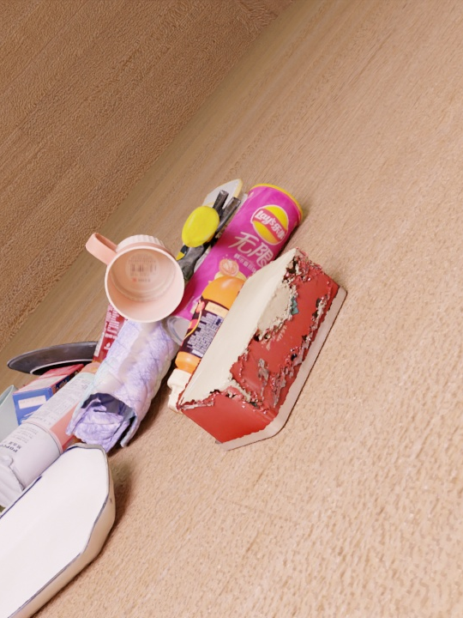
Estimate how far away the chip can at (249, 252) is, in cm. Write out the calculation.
Edges: (284, 190), (177, 344)
Real size parallel to the image plane ~ 21.6 cm
Size in the image = sqrt((284 - 177)**2 + (344 - 190)**2) = 188 px
Focal length ~ 790 px
Depth = focal length * real size / size in the image = 790 * 21.6 / 188 = 90.8 cm
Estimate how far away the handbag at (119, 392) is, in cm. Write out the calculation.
Edges: (176, 316), (103, 450)
Real size parallel to the image plane ~ 18.1 cm
Size in the image = sqrt((176 - 103)**2 + (450 - 316)**2) = 153 px
Depth = focal length * real size / size in the image = 790 * 18.1 / 153 = 93.5 cm
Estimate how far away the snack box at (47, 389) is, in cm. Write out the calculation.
Edges: (16, 421), (83, 364)
Real size parallel to the image plane ~ 12.5 cm
Size in the image = sqrt((83 - 16)**2 + (421 - 364)**2) = 88 px
Depth = focal length * real size / size in the image = 790 * 12.5 / 88 = 112.2 cm
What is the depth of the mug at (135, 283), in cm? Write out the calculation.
Edges: (90, 237), (177, 306)
Real size parallel to the image plane ~ 12.4 cm
Size in the image = sqrt((177 - 90)**2 + (306 - 237)**2) = 111 px
Depth = focal length * real size / size in the image = 790 * 12.4 / 111 = 88.3 cm
